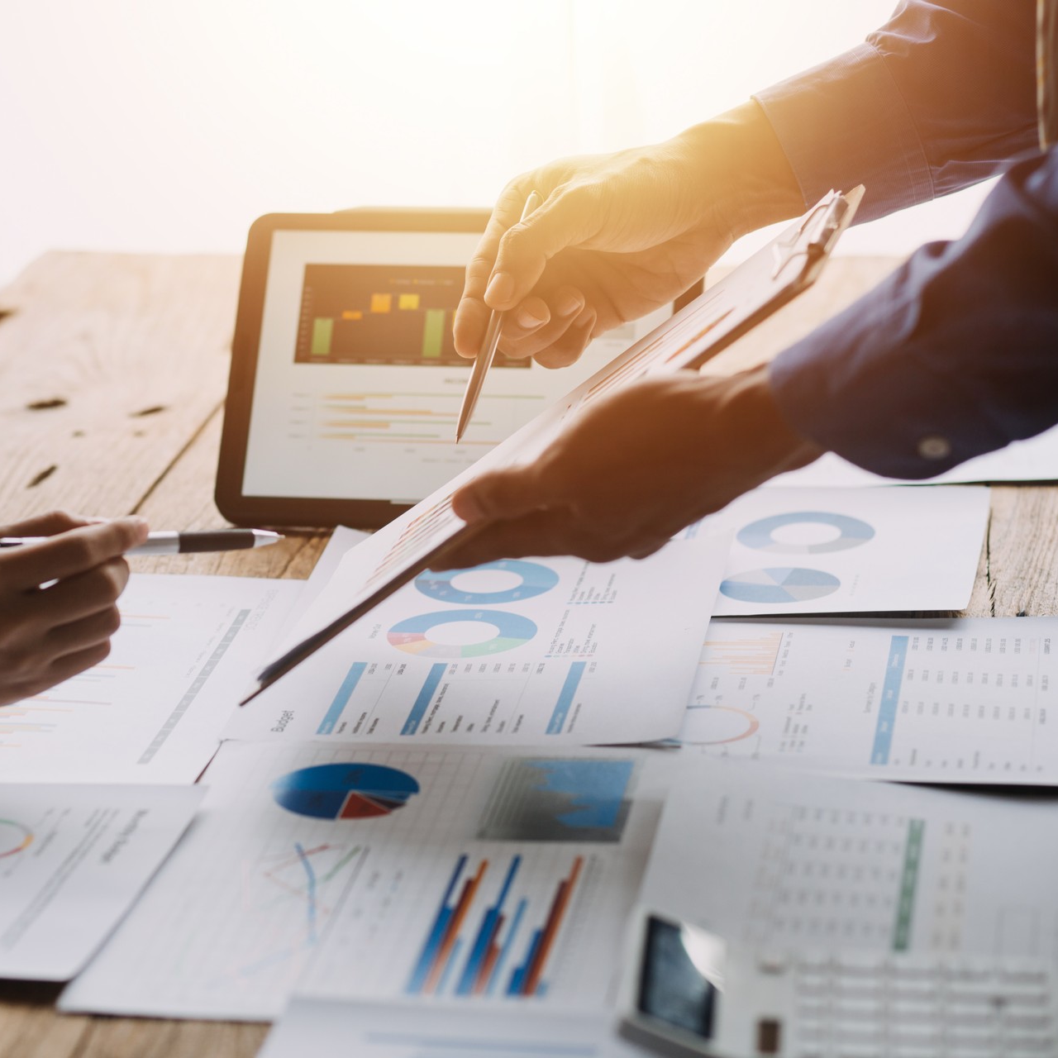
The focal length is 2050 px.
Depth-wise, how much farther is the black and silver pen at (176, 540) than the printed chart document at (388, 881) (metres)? Around 0.172 m, I think.
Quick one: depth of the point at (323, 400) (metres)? I'd estimate 1.076 m.
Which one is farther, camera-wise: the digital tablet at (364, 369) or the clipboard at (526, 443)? the digital tablet
